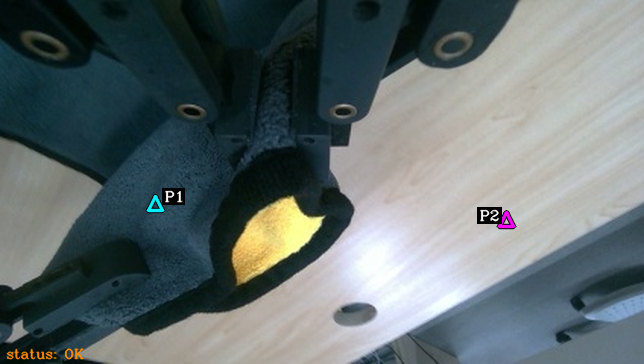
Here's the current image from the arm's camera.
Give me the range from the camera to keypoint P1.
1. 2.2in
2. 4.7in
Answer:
2. 4.7in
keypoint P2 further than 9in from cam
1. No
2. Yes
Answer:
2. Yes
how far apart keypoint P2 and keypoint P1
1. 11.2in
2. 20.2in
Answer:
1. 11.2in
